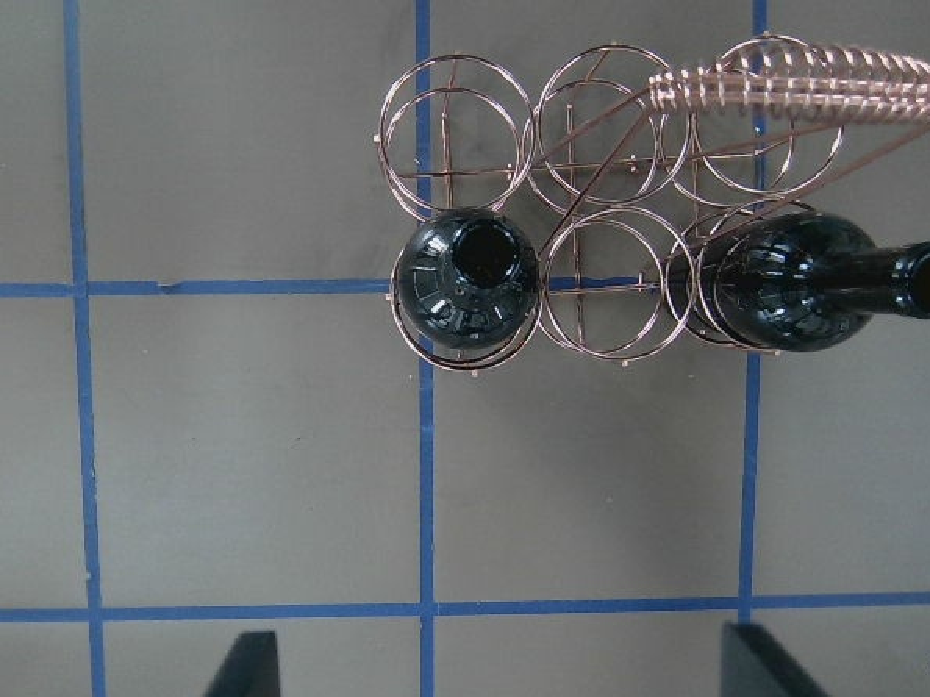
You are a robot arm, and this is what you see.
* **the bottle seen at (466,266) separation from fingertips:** 14.2 cm.
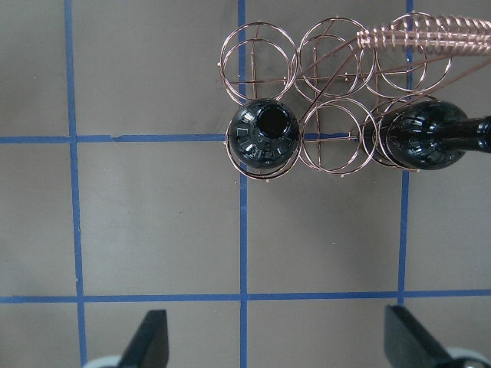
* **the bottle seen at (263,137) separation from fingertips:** 13.7 cm.
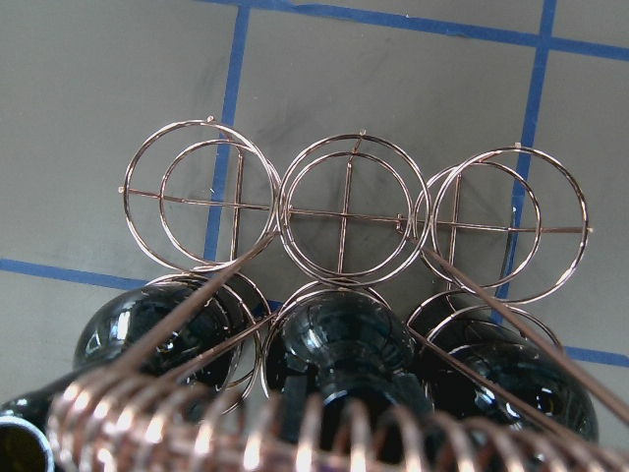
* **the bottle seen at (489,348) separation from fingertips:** 10.1 cm.
